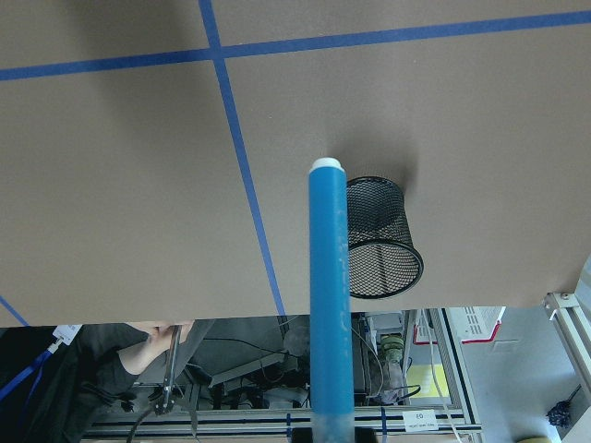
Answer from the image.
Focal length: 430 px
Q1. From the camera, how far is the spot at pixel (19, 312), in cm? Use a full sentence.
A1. The spot at pixel (19, 312) has a depth from the camera of 65.5 cm.

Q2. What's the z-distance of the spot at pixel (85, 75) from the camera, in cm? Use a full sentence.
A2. In this image, the depth of the spot at pixel (85, 75) is roughly 37.5 cm.

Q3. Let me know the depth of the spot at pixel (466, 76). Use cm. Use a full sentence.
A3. The spot at pixel (466, 76) has a depth from the camera of 36.9 cm.

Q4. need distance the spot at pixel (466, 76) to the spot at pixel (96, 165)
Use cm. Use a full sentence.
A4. From the spot at pixel (466, 76) to the spot at pixel (96, 165) it is 37.2 cm.

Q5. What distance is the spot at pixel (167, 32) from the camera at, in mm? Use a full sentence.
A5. The spot at pixel (167, 32) sits 348 mm from the camera.

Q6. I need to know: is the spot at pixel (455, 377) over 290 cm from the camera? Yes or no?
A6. No

